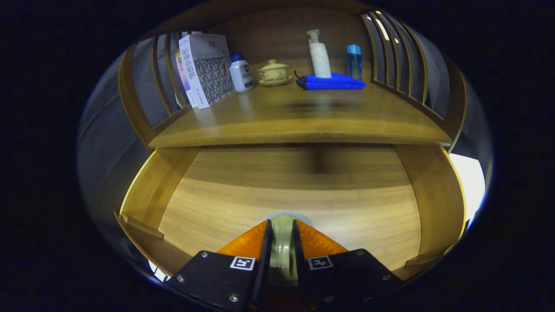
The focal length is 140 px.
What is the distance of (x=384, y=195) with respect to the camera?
0.173 meters

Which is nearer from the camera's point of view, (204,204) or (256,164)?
(204,204)

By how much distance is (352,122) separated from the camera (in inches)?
5.19

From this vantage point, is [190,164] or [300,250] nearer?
[300,250]

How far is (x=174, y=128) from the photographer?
0.712ft

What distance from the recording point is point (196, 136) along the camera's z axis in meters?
0.165

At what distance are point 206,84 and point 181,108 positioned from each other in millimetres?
111

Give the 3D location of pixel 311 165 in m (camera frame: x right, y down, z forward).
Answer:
(0.052, 0.008, 0.241)

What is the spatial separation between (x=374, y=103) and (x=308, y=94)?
114 mm

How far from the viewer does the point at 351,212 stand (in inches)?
6.58

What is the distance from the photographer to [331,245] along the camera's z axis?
83 mm

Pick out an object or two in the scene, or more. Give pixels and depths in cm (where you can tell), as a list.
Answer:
- folded blue cloth (333, 81): 22.8 cm
- wooden drawer (161, 185): 21.1 cm
- blue bottle (354, 60)
- white pump bottle (319, 55)
- blue cap (236, 56)
- countertop stand books (206, 69): 21.1 cm

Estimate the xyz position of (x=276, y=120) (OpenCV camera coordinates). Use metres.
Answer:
(-0.005, -0.054, 0.155)

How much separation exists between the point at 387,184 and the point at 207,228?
0.303 m

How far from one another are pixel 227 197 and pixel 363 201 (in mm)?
214

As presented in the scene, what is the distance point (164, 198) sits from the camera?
0.212m

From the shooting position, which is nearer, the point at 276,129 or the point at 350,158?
the point at 276,129

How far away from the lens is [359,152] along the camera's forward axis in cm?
24.8
